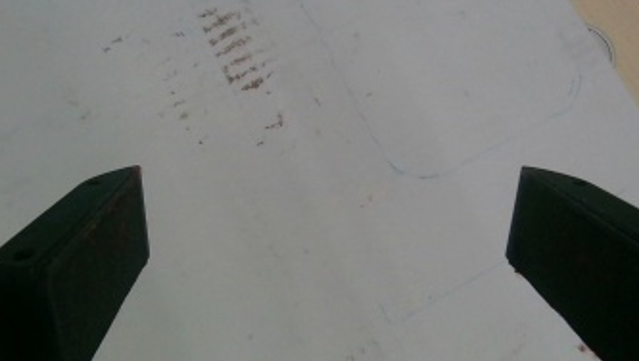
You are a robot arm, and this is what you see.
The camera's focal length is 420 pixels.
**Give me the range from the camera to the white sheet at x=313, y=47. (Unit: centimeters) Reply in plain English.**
30.9 cm from the camera.

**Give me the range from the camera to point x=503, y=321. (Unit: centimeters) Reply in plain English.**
29.6 cm from the camera.

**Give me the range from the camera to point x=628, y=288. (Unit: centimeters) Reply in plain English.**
7.2 cm from the camera.

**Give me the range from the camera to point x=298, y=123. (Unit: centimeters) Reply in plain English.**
29.8 cm from the camera.

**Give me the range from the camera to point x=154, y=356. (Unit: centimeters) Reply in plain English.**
26.0 cm from the camera.

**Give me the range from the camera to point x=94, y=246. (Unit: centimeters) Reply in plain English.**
7.1 cm from the camera.

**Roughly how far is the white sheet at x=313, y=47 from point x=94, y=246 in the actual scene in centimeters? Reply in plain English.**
That's roughly 26.6 cm.

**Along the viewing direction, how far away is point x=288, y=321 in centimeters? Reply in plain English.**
Roughly 27.5 cm from the viewpoint.

